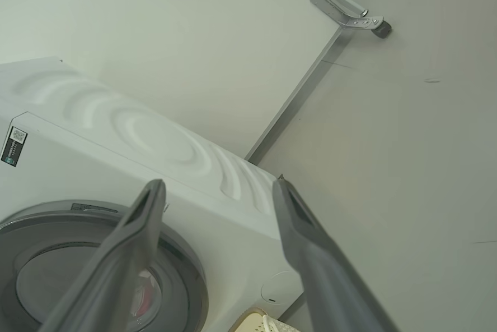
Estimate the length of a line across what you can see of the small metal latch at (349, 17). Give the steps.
True span ≈ 25.8 cm
Endpoints: (312, 3), (389, 33)
Span in the image = √((389 − 312)² + (33 − 3)²) = 83 px
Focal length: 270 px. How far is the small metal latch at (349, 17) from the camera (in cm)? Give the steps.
Depth = focal length × true span ÷ span in the image = 270 × 25.8 ÷ 83 = 83.9 cm
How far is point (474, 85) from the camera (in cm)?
50.9
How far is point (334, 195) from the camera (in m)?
0.718
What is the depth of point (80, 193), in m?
0.461
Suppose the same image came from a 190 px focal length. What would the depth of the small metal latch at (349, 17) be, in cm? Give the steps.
Depth = focal length × true span ÷ span in the image = 190 × 25.8 ÷ 83 = 59.1 cm
